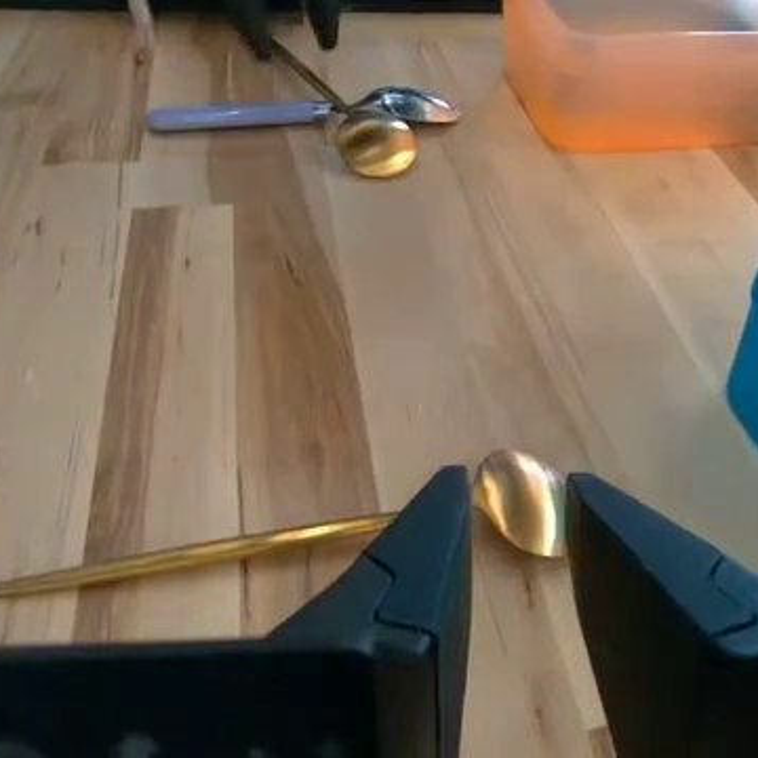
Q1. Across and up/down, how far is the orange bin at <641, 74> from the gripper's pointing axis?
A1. right by 3 inches, then up by 3 inches

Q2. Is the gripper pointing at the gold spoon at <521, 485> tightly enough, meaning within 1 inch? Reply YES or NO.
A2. NO

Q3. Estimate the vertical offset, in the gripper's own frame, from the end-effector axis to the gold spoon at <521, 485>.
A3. down by 2 inches

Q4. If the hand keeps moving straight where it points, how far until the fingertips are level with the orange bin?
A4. about 11 inches

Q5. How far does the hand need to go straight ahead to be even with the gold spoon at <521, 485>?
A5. about 4 inches

